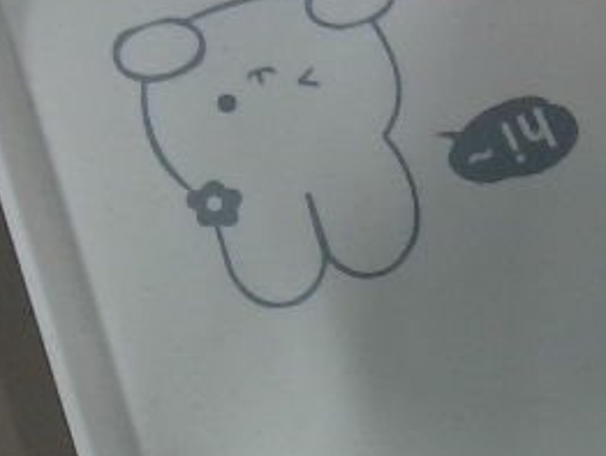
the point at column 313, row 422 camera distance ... 0.215 metres
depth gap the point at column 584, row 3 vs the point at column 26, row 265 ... 0.039 metres
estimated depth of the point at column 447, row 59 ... 0.231 metres
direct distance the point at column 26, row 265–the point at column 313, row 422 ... 0.065 metres
